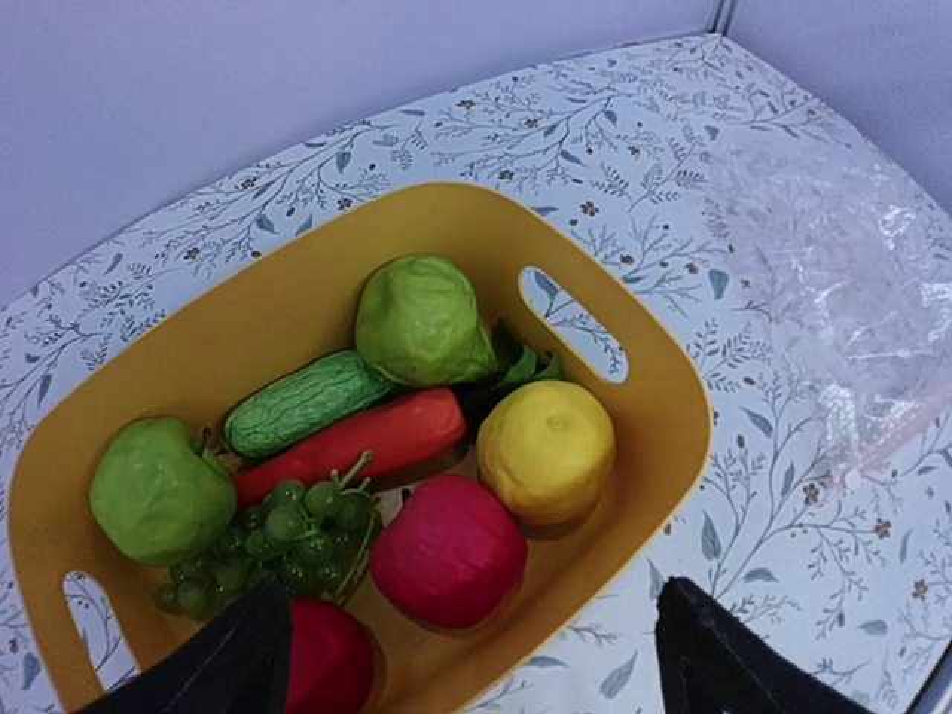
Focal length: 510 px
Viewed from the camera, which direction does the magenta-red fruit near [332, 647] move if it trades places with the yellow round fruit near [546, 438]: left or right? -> right
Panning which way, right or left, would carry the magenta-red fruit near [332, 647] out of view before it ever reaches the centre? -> right
